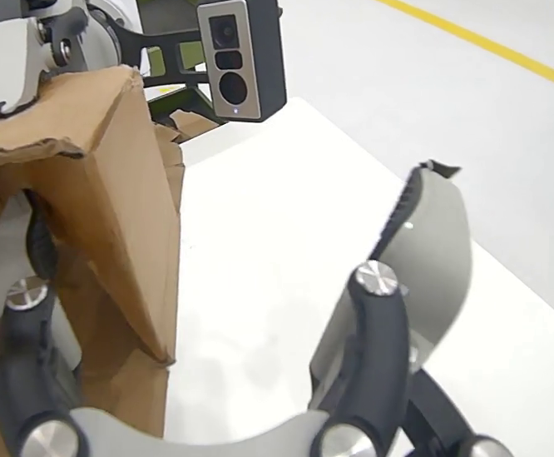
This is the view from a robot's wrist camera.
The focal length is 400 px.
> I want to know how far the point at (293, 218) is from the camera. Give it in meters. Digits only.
0.635
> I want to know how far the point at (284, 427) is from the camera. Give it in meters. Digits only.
0.067
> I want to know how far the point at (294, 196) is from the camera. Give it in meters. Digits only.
0.660
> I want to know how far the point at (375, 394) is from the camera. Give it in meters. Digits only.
0.071
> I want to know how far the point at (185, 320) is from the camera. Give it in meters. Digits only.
0.543
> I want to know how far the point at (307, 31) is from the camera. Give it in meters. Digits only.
2.258
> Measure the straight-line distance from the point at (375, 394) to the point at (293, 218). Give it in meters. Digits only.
0.565
